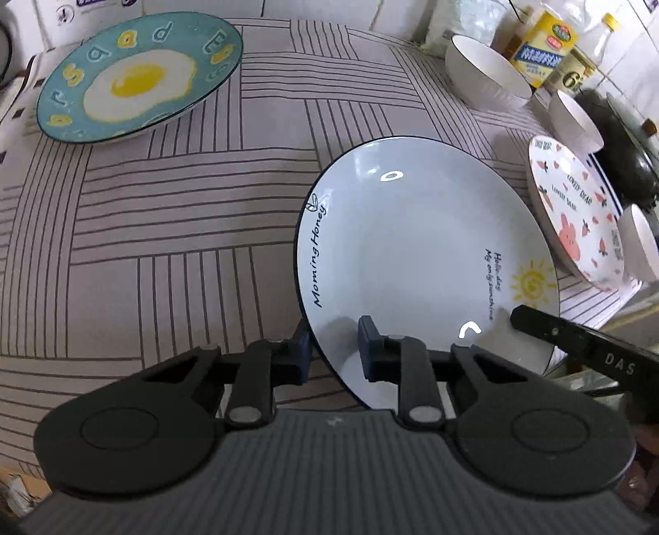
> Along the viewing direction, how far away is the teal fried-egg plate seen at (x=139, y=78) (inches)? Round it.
8 inches
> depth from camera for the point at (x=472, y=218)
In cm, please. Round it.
22 centimetres
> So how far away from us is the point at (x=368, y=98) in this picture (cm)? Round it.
26 centimetres
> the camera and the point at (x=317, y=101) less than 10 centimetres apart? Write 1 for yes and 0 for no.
0
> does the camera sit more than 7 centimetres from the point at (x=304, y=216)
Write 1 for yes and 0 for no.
1
